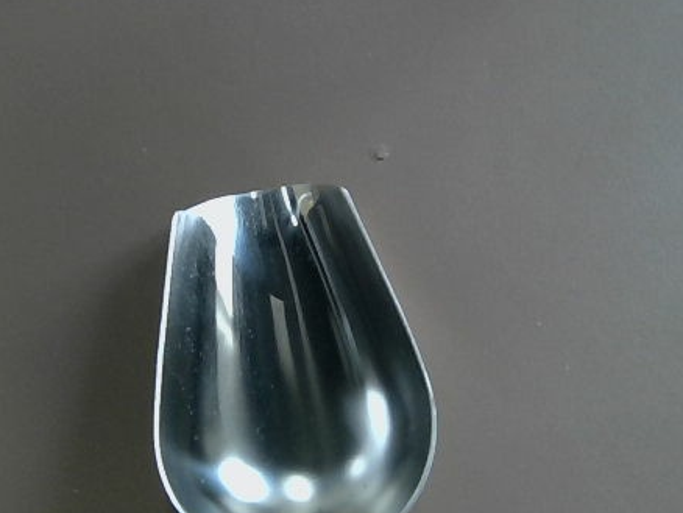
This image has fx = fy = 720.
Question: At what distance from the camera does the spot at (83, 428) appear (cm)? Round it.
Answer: 31

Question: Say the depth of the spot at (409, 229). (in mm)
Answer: 321

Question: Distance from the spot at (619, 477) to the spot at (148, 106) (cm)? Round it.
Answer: 26

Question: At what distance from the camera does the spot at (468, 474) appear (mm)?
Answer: 303

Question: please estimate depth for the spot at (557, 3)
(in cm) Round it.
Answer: 34

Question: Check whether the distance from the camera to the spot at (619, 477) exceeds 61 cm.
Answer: No.

